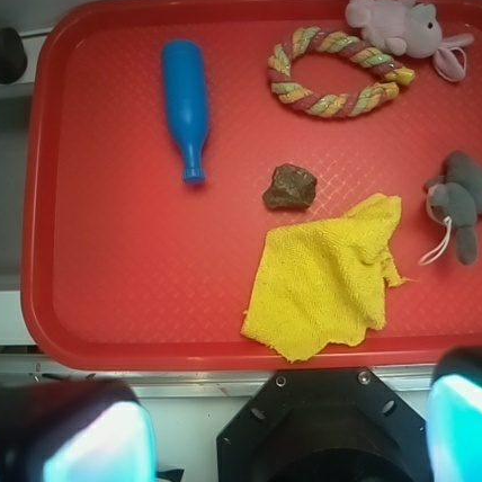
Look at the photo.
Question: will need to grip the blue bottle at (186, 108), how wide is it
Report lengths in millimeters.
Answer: roughly 33mm

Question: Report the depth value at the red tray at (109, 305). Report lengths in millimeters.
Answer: roughly 288mm

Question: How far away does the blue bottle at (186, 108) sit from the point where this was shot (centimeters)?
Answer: roughly 27.8cm

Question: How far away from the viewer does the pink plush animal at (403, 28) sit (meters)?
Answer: roughly 0.297m

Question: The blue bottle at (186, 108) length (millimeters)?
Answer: roughly 113mm

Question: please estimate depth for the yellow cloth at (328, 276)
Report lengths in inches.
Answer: roughly 10.9in

